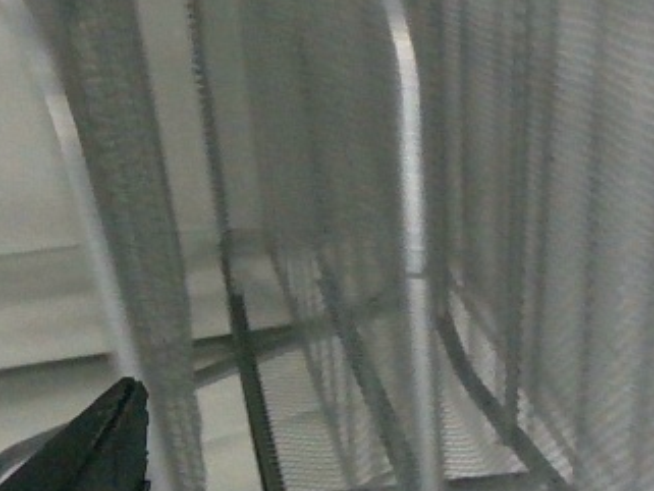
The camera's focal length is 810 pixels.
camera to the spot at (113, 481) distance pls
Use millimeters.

91 mm

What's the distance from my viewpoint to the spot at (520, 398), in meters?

0.368 m

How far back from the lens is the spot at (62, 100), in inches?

4.8 in

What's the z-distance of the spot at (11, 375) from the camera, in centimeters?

51.7 cm

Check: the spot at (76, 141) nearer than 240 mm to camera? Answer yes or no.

yes

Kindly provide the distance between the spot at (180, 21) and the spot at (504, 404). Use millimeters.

268 mm

